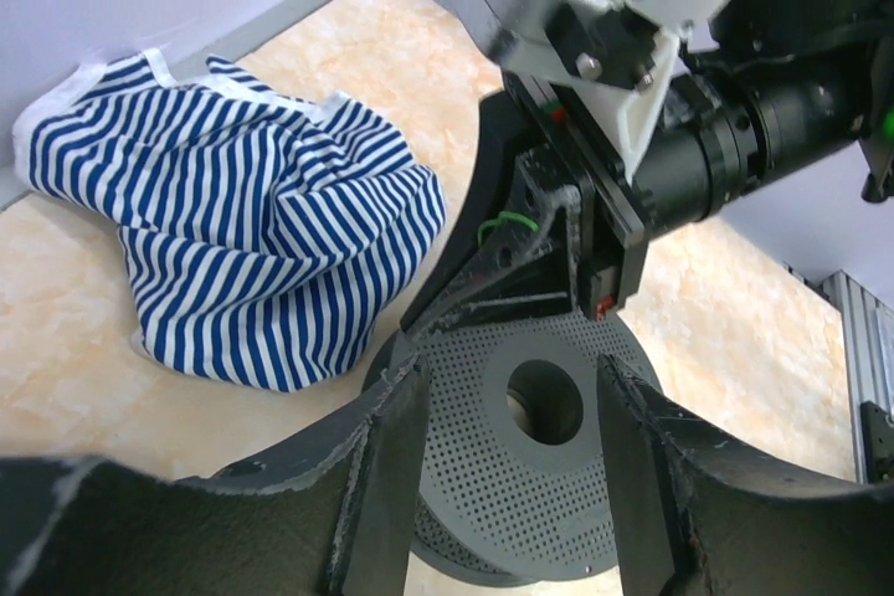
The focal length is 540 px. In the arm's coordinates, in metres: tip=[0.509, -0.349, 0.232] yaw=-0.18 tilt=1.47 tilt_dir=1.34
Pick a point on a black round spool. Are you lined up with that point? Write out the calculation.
Black round spool: at (513, 509)
Where the gripper would land if it went straight down: (364, 515)
Error right in the image: about 0.068 m
Error up in the image: about -0.002 m
Image right, in the arm's axes = (cos(yaw), sin(yaw)) = (cos(-0.18), sin(-0.18)) = (0.984, -0.179)
Image up, in the arm's axes = (-sin(yaw), cos(yaw)) = (0.179, 0.984)
Move = error right * image right + error up * image up = 0.068 * (0.984, -0.179) + (-0.002) * (0.179, 0.984) = (0.067, -0.014) m
Target = tip + move = (0.509, -0.349) + (0.067, -0.014) = (0.576, -0.363) m
Distance to move = sqrt(0.067^2 + (-0.014)^2) = 0.068 m
Lined up (within 0.02 m)? 0.068 >= 0.02, so no
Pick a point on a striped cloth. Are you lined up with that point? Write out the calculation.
Striped cloth: at (268, 195)
Where the gripper would land if it went straight down: (364, 515)
Error right in the image: about -0.096 m
Error up in the image: about 0.177 m
Image right, in the arm's axes = (cos(yaw), sin(yaw)) = (cos(-0.18), sin(-0.18)) = (0.984, -0.179)
Image up, in the arm's axes = (-sin(yaw), cos(yaw)) = (0.179, 0.984)
Move = error right * image right + error up * image up = -0.096 * (0.984, -0.179) + 0.177 * (0.179, 0.984) = (-0.063, 0.191) m
Target = tip + move = (0.509, -0.349) + (-0.063, 0.191) = (0.446, -0.158) m
Distance to move = sqrt((-0.063)^2 + 0.191^2) = 0.201 m
Lined up (within 0.02 m)? 0.201 >= 0.02, so no
